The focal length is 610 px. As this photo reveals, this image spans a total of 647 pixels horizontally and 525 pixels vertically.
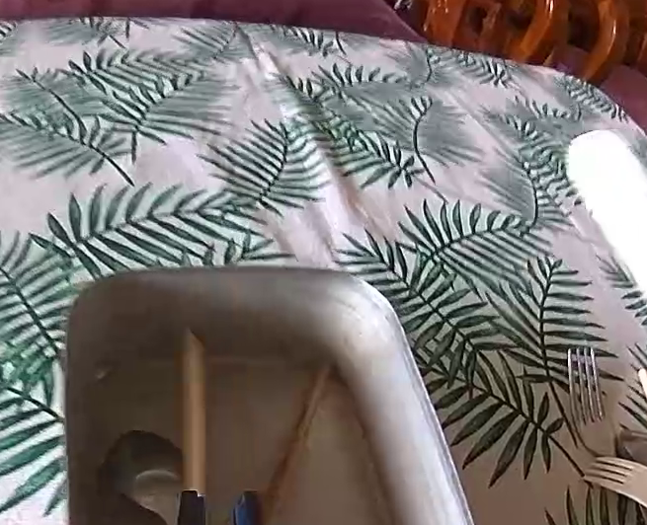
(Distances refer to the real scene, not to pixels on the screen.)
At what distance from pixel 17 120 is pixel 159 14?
57.1 centimetres

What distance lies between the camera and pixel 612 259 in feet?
1.399

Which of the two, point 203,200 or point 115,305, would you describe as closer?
point 115,305

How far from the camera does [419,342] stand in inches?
11.93

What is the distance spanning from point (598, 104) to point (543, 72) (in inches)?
3.12

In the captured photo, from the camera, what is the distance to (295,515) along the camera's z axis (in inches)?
8.45

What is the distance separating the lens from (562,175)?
506 mm

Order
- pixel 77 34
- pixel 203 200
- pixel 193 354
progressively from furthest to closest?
1. pixel 77 34
2. pixel 203 200
3. pixel 193 354

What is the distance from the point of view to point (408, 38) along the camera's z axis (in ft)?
3.289

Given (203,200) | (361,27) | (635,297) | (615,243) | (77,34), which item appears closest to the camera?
(203,200)

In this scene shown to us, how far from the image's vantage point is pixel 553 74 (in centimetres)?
73.3

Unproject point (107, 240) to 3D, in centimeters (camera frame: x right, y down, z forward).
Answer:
(-11.1, -1.3, 30.2)

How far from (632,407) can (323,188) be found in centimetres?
22.9

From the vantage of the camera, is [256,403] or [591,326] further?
[591,326]

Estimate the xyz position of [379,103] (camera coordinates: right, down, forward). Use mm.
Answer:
(50, -136, 505)

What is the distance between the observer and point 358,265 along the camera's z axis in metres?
0.334

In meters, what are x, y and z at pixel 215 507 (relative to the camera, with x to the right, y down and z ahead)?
(-0.038, 0.090, 0.208)

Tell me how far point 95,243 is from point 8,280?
5.1cm

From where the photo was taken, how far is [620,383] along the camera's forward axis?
0.326m

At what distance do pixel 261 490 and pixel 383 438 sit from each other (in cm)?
5.3

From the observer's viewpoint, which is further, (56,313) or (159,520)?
(56,313)

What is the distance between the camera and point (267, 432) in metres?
0.238

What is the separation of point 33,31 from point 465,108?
0.403 metres
